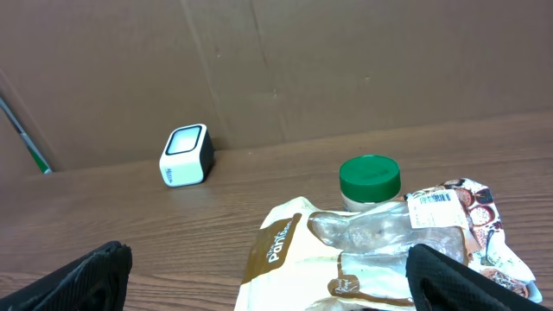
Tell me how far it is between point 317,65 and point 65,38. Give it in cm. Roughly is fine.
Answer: 62 centimeters
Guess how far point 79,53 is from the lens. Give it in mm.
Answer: 690 millimeters
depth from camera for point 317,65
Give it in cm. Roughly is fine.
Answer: 57 centimeters
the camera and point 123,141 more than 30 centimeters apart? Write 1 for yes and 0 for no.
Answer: 1
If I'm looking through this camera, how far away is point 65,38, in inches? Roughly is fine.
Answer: 27 inches
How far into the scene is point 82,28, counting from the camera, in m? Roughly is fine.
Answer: 0.66 meters
